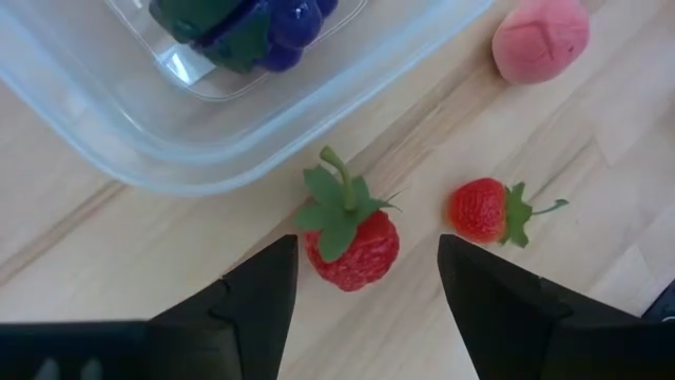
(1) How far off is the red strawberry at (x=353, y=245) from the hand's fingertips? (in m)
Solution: approximately 0.006 meters
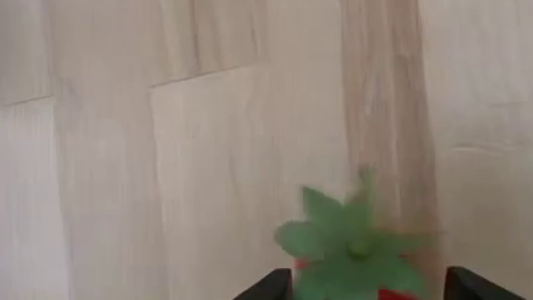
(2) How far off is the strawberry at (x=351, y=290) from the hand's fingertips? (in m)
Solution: approximately 0.005 meters
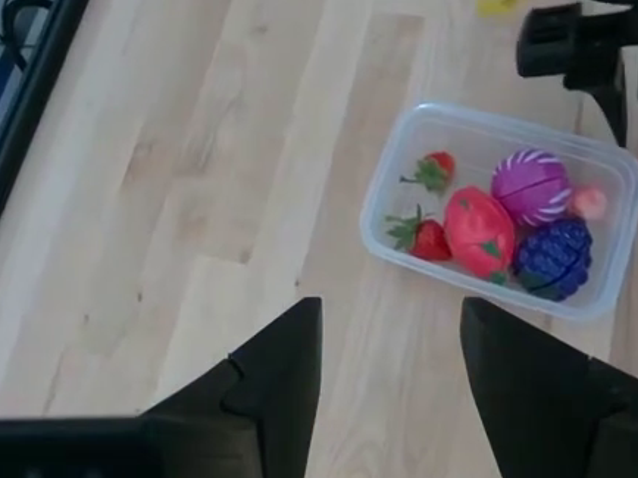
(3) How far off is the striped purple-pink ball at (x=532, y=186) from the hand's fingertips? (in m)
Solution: approximately 0.247 meters
